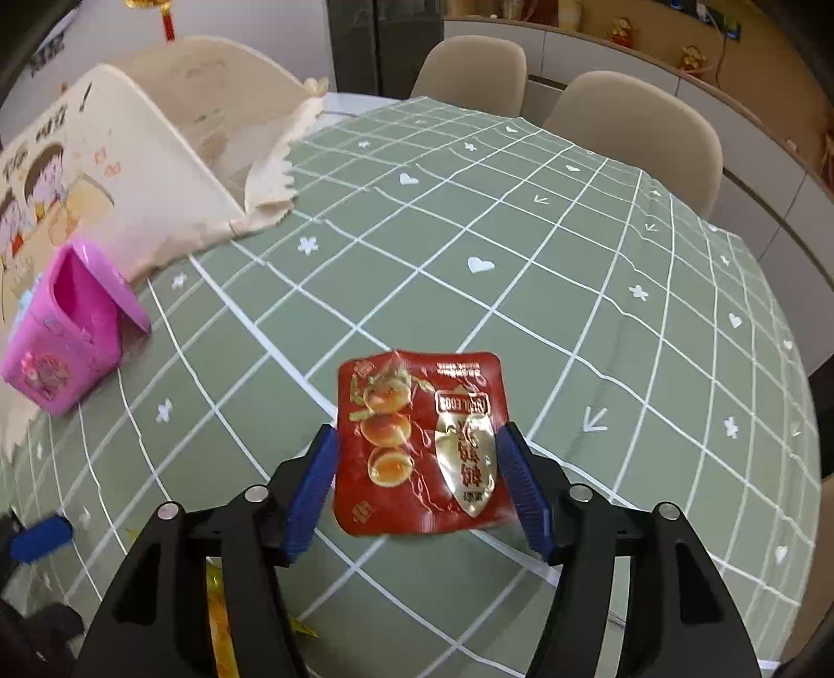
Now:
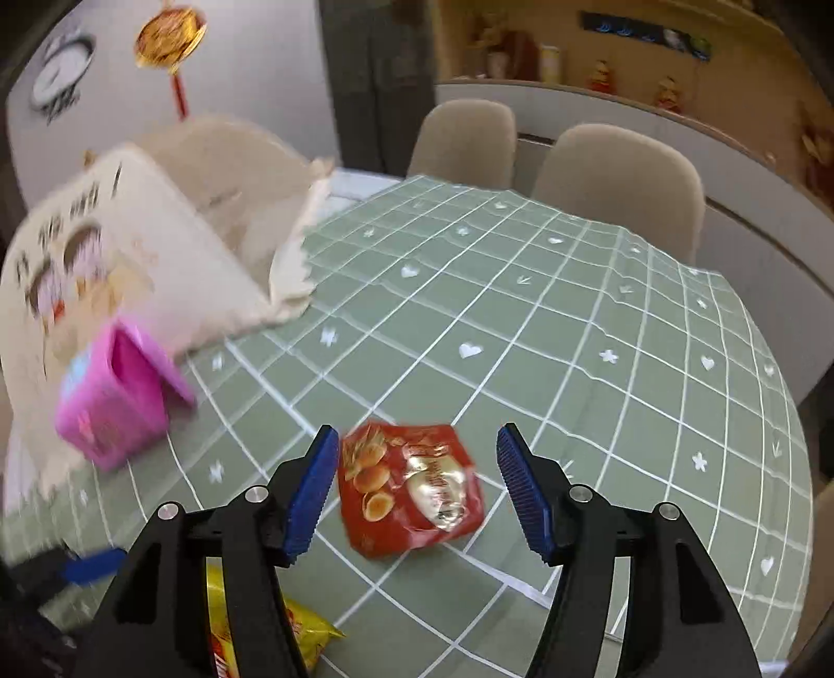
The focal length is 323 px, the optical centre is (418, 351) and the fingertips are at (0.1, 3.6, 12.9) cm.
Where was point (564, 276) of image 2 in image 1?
[585, 202]
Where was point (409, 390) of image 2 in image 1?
[405, 305]
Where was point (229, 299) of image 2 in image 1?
[198, 211]
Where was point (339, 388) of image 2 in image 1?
[316, 302]
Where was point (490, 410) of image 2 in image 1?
[506, 336]
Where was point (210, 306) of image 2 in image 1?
[176, 219]
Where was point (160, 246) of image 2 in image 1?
[124, 157]
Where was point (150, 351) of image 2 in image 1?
[102, 274]
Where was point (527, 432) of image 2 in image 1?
[552, 369]
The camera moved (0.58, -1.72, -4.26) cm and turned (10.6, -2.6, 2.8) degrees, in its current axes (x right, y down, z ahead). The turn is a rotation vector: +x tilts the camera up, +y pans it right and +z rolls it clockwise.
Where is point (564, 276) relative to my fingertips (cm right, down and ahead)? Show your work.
Same point in image 1: (585, 202)
Lens distortion: too large to triangulate
Depth by eye ≈ 27.8 cm
Right of the camera ≈ 13.9 cm
Down from the camera ≈ -7.1 cm
Offset = (right, down, depth) − fingertips = (13.9, -7.1, 27.8) − (0.1, 3.6, 12.9) = (13.8, -10.7, 14.9) cm
Would the fingertips close on that exact spot? no
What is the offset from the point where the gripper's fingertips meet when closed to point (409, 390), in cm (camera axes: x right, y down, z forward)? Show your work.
Same point in image 1: (405, 305)
Lens distortion: small
Corrected for the turn = (405, 305) rotated by (-10.6, 2.6, -2.8) degrees = (419, 365)
Disparity in y = 365 − 390 = -25 px
Pixels from centre = 365 − 351 = 14 px
Depth = (focal length × move down − pixels from centre × move ahead) ÷ disparity = (323 × (-1.72) − 14 × (-4.26)) ÷ (-25) = (-555.56 − (-59.64)) ÷ (-25) = -495.92 ÷ (-25) = 19.8 cm
Right of the camera = (x − centre x) × depth ÷ focal length = (409 − 418) × 19.8 ÷ 323 = -0.6 cm
Down from the camera = (y − centre y) × depth ÷ focal length = (390 − 351) × 19.8 ÷ 323 = 2.4 cm
Offset = (right, down, depth) − fingertips = (-0.6, 2.4, 19.8) − (0.1, 3.6, 12.9) = (-0.7, -1.2, 6.9) cm
Would the fingertips close on that exact spot? no
